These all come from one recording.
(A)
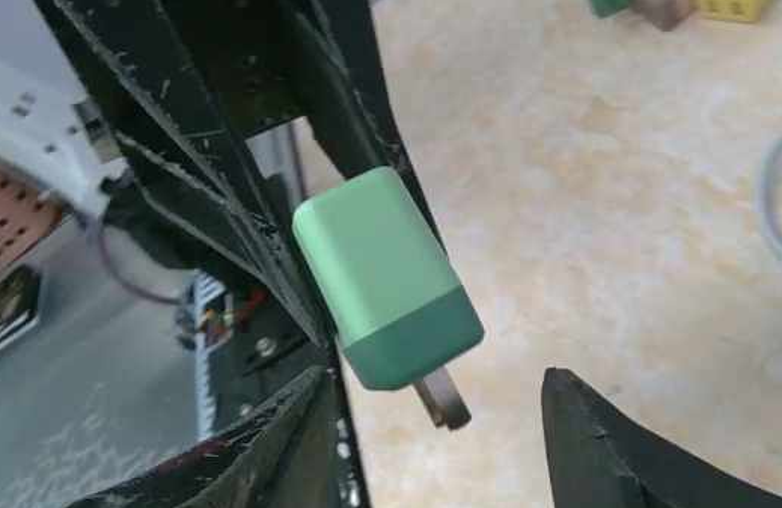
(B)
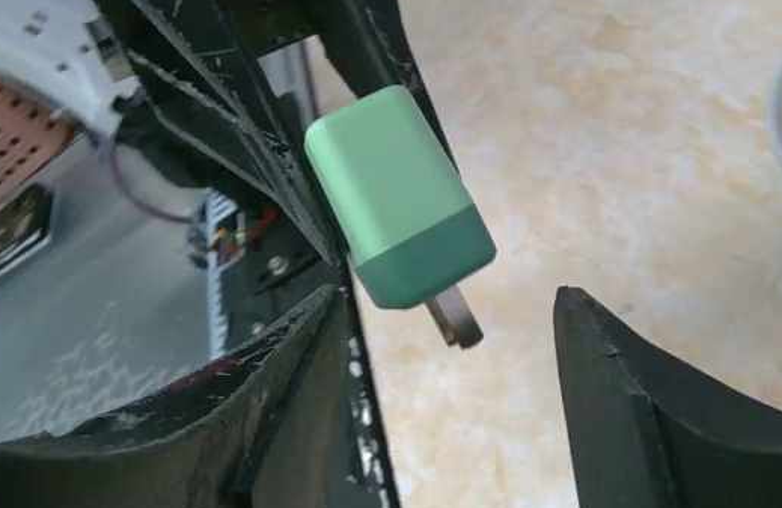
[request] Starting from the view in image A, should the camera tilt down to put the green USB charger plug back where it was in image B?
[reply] Yes
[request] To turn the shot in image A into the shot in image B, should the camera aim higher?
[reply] No
